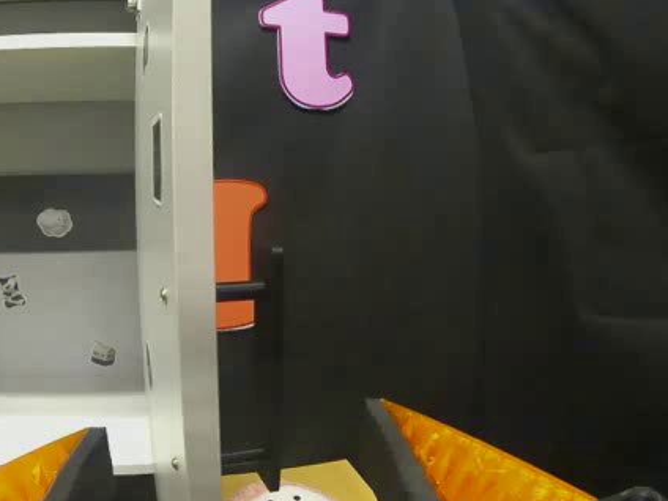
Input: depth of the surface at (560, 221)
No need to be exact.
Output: 90cm
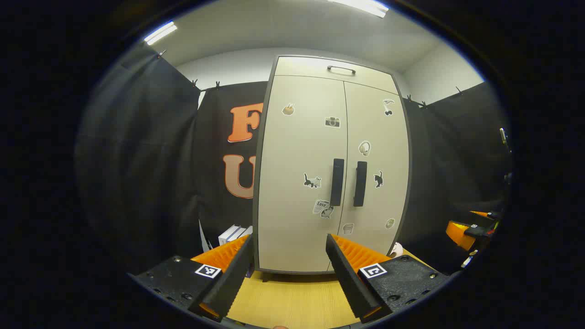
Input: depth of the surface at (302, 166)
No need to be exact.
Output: 43cm
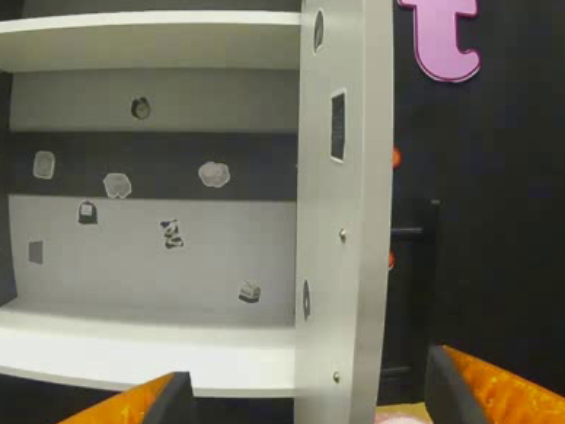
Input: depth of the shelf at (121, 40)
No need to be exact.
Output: 45cm
